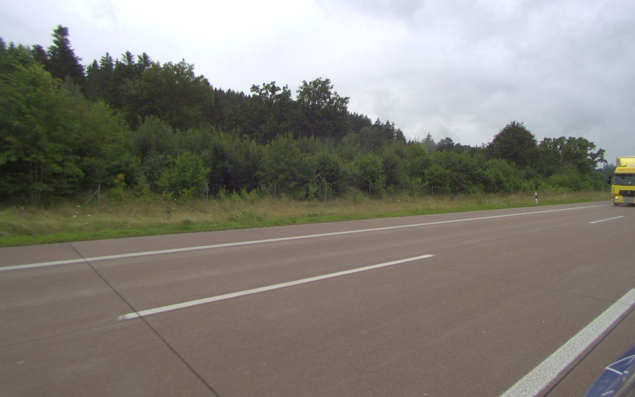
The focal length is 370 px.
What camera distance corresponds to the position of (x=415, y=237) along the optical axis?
35.0 ft

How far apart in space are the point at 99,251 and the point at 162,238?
218 centimetres

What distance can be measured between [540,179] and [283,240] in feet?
266

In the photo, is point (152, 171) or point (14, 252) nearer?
point (14, 252)

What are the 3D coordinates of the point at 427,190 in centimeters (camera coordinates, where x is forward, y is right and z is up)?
(4383, 1302, 94)

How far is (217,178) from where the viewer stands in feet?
110

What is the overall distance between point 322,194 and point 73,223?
24.8 metres

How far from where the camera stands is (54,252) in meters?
8.00

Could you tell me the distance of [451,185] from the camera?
46807 mm

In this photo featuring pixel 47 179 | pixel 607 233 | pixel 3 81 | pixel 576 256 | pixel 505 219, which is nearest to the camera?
pixel 576 256

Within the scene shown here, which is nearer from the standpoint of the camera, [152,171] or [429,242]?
[429,242]

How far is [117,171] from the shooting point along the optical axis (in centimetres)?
2555

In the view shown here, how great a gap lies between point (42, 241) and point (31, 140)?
12666 mm

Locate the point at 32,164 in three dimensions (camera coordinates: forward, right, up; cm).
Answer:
(2000, -1534, 177)

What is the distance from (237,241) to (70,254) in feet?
11.7

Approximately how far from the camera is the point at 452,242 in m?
9.80

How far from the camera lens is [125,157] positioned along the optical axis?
87.1 feet

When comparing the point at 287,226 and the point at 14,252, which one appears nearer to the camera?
the point at 14,252

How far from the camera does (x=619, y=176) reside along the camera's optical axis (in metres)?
30.4

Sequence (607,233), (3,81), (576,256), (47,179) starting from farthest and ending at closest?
(3,81)
(47,179)
(607,233)
(576,256)

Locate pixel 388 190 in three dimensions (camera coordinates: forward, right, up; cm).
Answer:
(3991, 767, 82)

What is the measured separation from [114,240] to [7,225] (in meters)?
5.07

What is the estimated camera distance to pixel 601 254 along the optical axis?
819 centimetres
